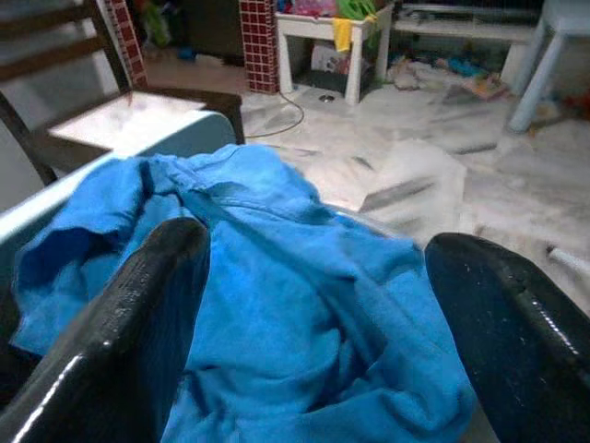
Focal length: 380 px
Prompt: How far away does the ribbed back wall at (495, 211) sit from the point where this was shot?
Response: I can't find the ribbed back wall in this picture.

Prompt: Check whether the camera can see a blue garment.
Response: yes

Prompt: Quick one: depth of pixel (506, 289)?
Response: 7.0 centimeters, roughly.

